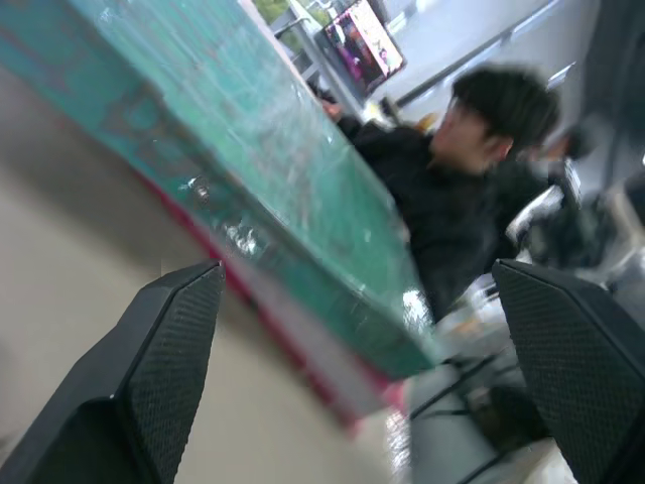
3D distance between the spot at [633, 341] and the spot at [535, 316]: 2 centimetres
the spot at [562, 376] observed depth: 7 centimetres
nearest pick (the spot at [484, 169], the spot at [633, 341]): the spot at [633, 341]
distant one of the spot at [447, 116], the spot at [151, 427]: the spot at [447, 116]
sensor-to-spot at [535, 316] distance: 8 centimetres
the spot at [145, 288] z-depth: 8 centimetres
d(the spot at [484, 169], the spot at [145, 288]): 95 centimetres
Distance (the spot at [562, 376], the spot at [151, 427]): 7 centimetres
